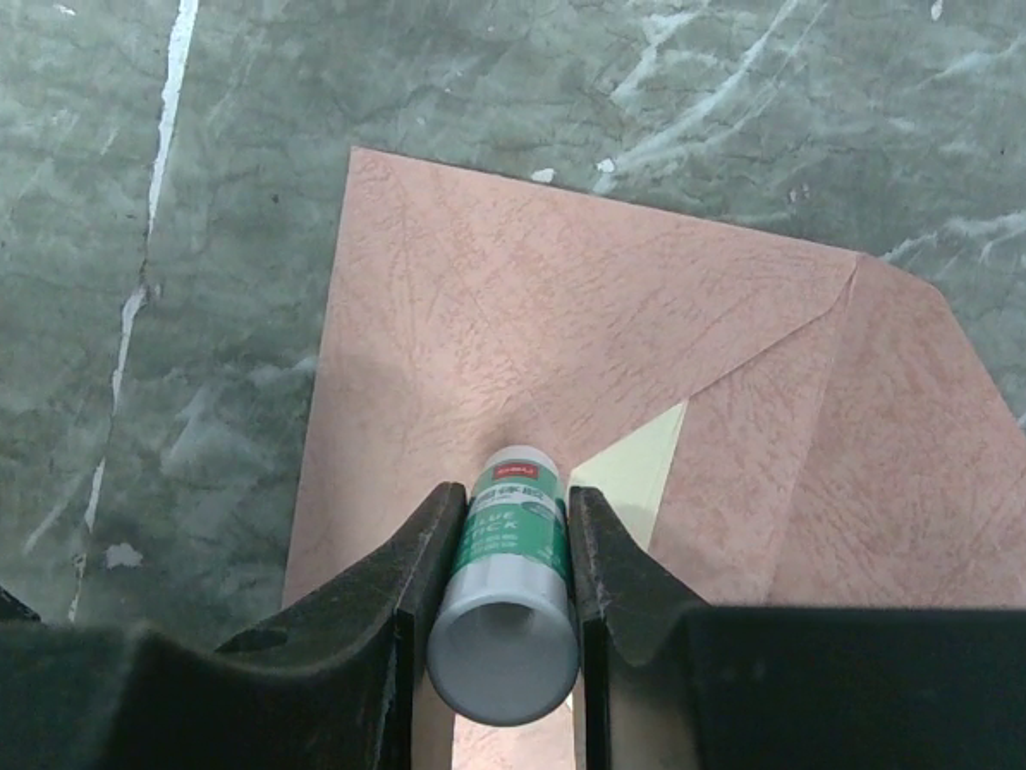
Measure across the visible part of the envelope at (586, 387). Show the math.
True size: about 15.5 cm
Edge pixels: (317, 375), (1004, 406)
Size in pixels = sqrt((1004 - 317)^2 + (406 - 375)^2) = 688 px
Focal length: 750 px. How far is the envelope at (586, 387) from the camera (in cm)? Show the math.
Distance from the camera = focal length * true size / size in pixels = 750 * 15.5 / 688 = 16.9 cm
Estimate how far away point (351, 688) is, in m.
0.062
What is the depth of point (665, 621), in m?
0.079
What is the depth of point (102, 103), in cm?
15.6
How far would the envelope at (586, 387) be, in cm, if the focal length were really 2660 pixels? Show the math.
Distance from the camera = focal length * true size / size in pixels = 2660 * 15.5 / 688 = 59.9 cm
